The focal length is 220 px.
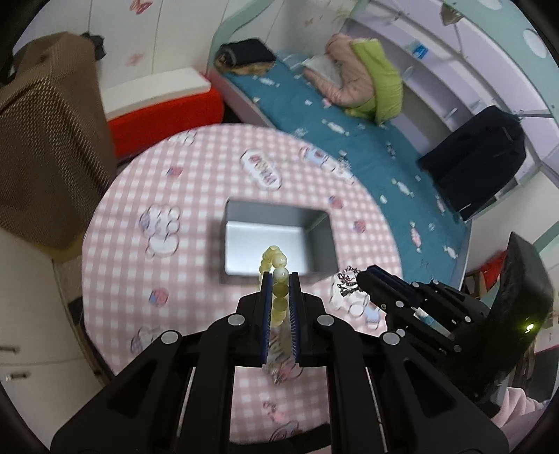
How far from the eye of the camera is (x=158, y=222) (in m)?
0.274

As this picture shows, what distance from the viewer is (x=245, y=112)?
1.029 meters

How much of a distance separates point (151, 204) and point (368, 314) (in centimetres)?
39.1

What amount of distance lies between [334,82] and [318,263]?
1.331m

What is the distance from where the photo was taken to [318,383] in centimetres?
24.4

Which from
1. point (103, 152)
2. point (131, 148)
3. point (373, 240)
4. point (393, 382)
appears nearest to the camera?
point (393, 382)

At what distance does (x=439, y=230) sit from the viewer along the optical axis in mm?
1014

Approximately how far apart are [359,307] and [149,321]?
31.6cm

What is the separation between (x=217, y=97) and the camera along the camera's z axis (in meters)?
1.027

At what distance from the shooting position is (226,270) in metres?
0.214

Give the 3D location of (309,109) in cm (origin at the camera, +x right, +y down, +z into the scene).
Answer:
(16.2, -64.7, 107.3)

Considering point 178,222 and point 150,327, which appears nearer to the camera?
point 150,327

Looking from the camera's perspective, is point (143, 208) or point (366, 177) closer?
point (143, 208)

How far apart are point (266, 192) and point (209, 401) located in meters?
0.336

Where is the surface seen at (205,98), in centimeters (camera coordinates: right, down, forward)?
(-40.6, -69.0, 97.6)

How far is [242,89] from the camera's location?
3.218 feet

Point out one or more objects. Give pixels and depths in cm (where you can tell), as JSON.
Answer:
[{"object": "pale yellow bead bracelet", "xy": [278, 276]}, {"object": "round table", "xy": [140, 195], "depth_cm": 27.8}, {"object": "grey metal tray", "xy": [321, 241], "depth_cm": 30.8}, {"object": "chain", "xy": [346, 281]}]

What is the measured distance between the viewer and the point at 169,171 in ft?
1.032
